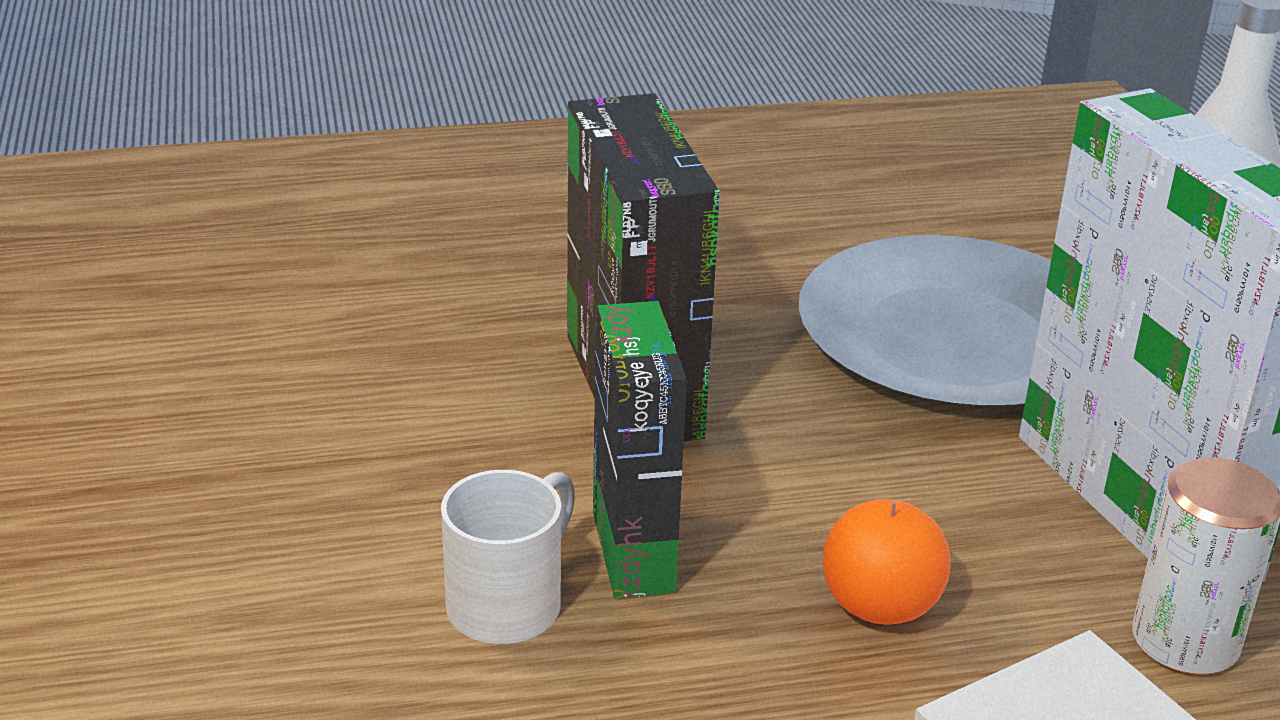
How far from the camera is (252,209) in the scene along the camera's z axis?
4.942 ft

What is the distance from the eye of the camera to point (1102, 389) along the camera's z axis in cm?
114.5

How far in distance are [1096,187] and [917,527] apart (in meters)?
0.254

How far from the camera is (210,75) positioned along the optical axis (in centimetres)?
325.8

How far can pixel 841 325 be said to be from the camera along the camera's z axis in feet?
4.440

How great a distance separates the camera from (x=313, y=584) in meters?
1.095

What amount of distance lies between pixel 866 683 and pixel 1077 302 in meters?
0.305

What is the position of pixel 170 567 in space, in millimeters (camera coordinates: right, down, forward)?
(-302, 134, 1105)

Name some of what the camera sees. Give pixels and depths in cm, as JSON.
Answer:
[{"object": "box", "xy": [641, 232], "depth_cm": 112.8}, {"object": "can", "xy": [1206, 565], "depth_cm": 99.8}]

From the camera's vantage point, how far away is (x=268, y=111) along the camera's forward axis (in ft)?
10.282

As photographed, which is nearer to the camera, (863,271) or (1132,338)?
(1132,338)

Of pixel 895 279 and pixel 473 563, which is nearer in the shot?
pixel 473 563

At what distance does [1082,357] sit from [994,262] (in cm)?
28.4

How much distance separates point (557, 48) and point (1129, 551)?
2.434 metres

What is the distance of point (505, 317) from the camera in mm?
1369

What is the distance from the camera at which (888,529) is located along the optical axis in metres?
1.044

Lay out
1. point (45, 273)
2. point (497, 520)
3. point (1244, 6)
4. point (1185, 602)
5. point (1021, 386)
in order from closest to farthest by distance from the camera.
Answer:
1. point (1185, 602)
2. point (497, 520)
3. point (1244, 6)
4. point (1021, 386)
5. point (45, 273)

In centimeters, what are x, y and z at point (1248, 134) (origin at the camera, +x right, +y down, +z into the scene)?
(42.2, -15.6, 119.1)
